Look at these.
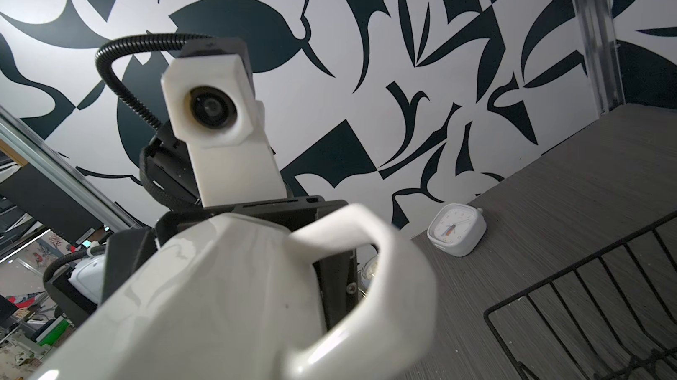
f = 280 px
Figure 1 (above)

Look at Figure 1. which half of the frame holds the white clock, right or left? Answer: right
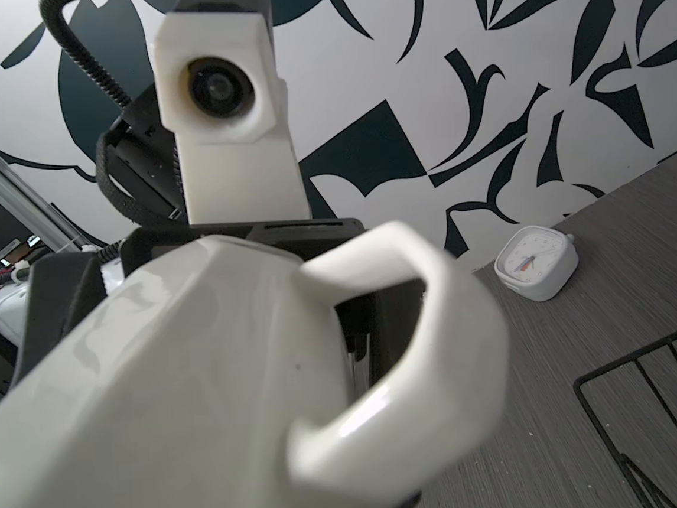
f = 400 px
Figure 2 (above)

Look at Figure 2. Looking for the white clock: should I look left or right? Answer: right
